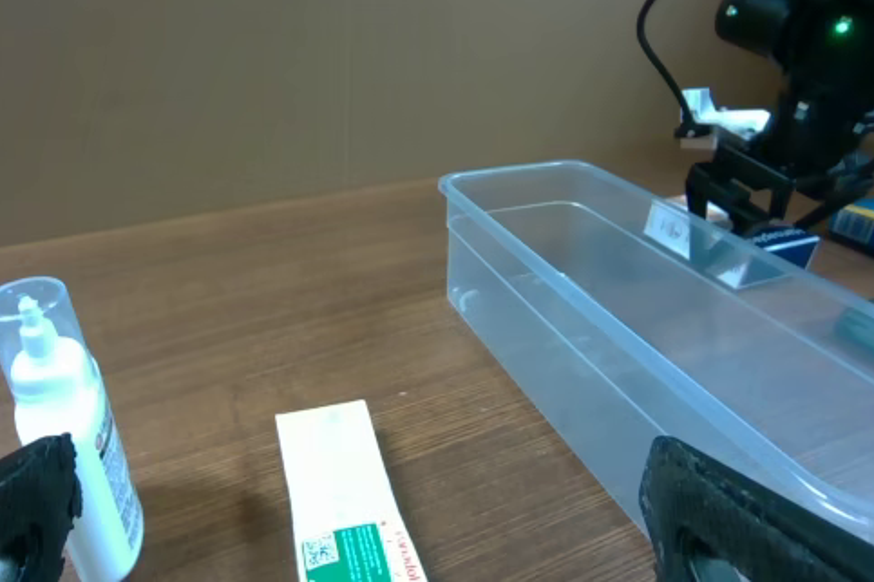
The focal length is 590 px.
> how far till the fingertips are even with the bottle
About 0.108 m
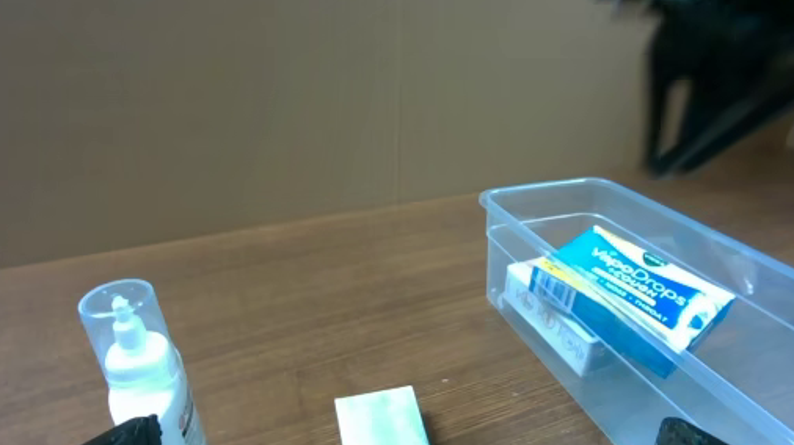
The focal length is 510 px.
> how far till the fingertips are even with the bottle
About 0.108 m
